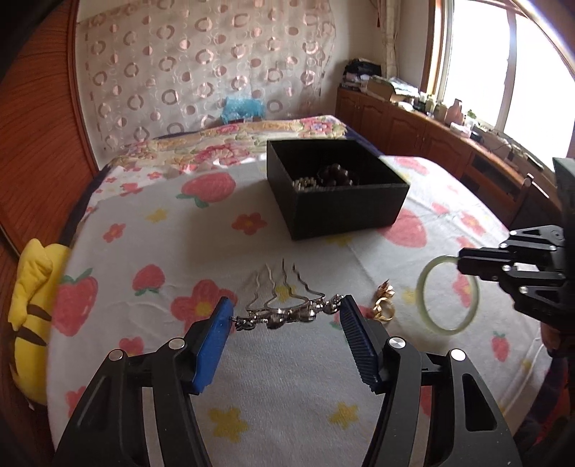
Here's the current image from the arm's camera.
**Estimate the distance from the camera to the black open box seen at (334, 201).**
18.6 centimetres

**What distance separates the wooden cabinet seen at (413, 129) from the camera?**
120.5 centimetres

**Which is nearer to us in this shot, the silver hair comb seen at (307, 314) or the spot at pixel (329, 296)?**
the silver hair comb seen at (307, 314)

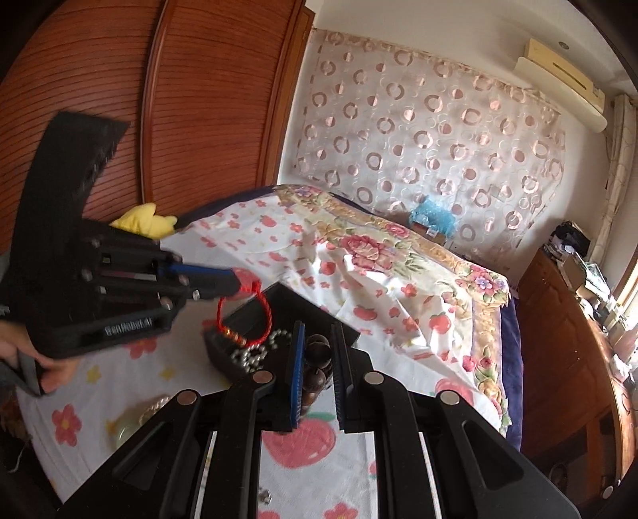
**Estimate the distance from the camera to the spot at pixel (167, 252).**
15.3 centimetres

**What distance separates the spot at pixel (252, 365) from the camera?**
25.9 centimetres

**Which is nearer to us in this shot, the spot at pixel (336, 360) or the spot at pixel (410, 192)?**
the spot at pixel (336, 360)

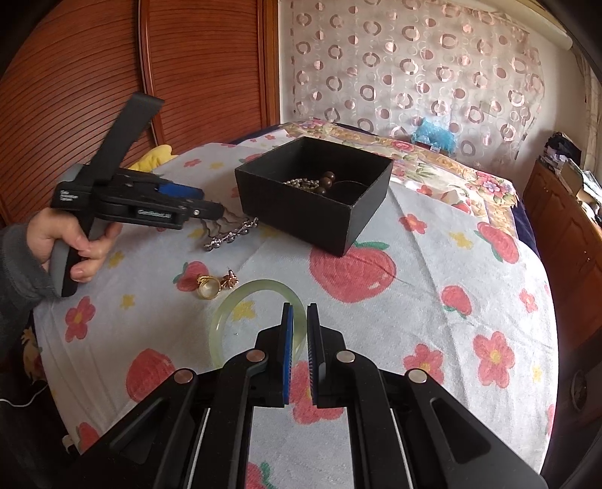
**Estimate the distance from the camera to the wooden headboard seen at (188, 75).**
66.1 centimetres

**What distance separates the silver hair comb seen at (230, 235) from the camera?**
22.2 centimetres

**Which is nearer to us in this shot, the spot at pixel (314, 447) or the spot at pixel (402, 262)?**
the spot at pixel (314, 447)

